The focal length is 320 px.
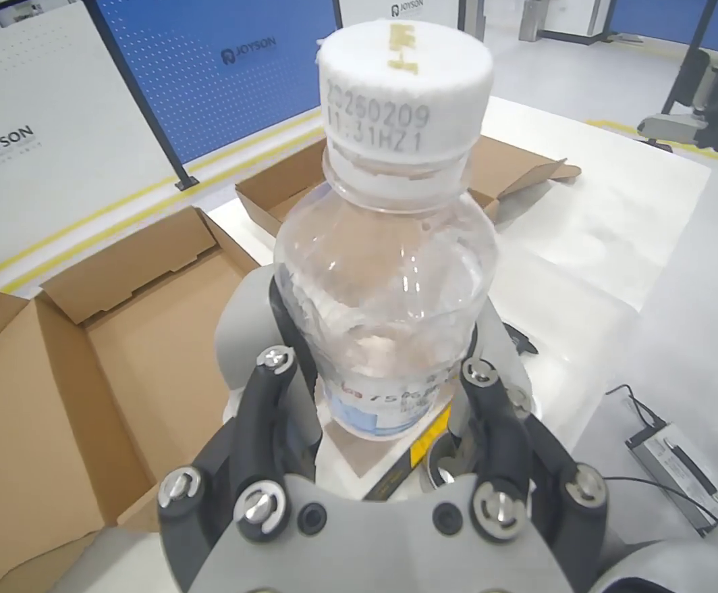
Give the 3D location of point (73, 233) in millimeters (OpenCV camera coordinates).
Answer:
(-1732, -383, 1966)

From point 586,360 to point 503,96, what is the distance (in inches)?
116.50

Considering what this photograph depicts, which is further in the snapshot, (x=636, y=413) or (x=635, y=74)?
(x=635, y=74)

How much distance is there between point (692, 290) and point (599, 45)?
3.752 metres

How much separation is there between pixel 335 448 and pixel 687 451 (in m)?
1.085

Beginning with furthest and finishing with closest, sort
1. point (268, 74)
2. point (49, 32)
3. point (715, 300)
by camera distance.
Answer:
1. point (268, 74)
2. point (49, 32)
3. point (715, 300)

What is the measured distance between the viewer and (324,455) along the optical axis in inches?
11.94

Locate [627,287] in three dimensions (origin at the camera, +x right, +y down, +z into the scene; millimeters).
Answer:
(340, -12, 379)

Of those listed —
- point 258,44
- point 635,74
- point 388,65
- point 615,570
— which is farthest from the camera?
point 635,74

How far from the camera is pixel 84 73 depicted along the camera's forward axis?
1.601 metres

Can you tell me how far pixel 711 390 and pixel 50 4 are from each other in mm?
3157

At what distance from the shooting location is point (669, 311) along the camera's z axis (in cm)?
113.3

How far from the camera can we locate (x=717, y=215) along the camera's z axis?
1425mm

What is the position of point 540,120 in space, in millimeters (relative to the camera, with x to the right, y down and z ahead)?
(397, -385, 661)

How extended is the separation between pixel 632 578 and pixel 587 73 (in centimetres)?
376.2

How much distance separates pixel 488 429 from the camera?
0.077m

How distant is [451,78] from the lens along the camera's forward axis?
54 millimetres

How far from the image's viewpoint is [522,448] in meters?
0.072

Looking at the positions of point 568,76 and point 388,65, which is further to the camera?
point 568,76

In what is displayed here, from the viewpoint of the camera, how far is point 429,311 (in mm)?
81

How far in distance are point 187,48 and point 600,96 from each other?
119.64 inches

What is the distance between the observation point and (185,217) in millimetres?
453
